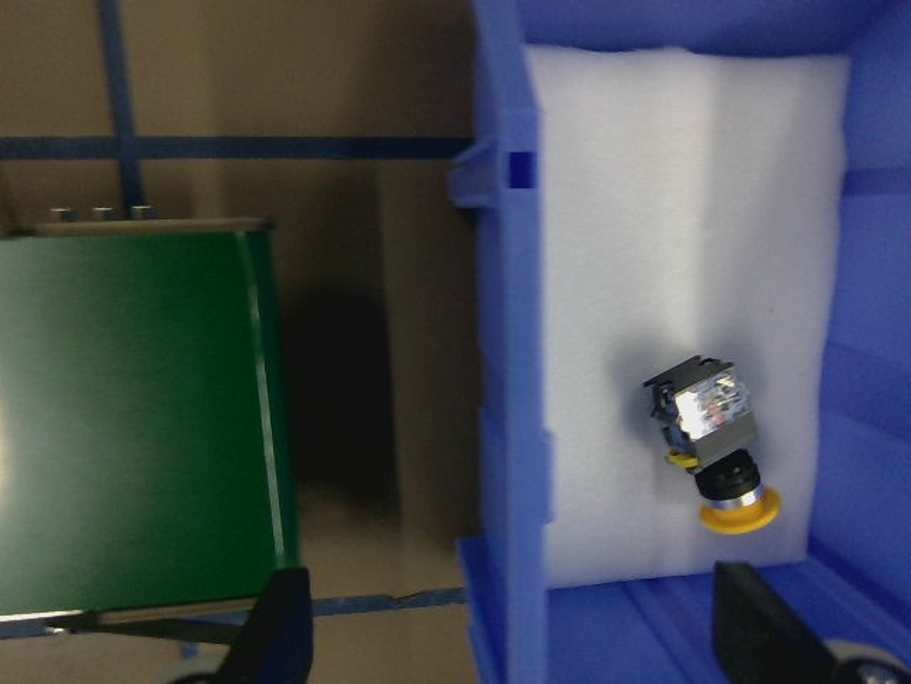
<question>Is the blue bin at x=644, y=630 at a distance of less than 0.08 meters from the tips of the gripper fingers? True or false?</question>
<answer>False.</answer>
